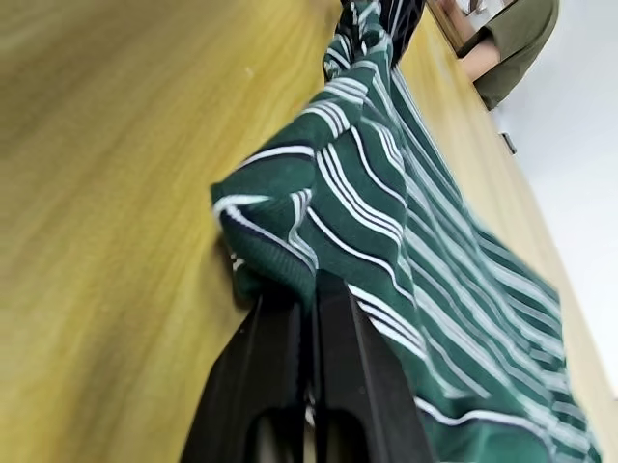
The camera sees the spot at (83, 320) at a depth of 66 millimetres.
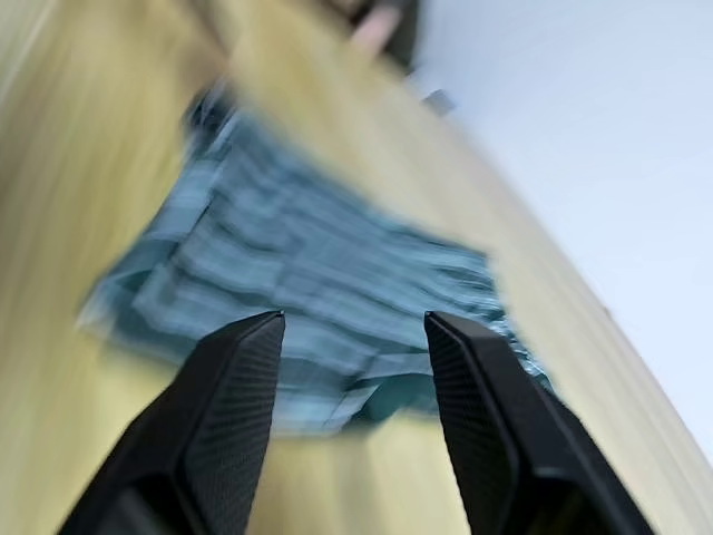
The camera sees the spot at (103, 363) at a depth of 131 millimetres.
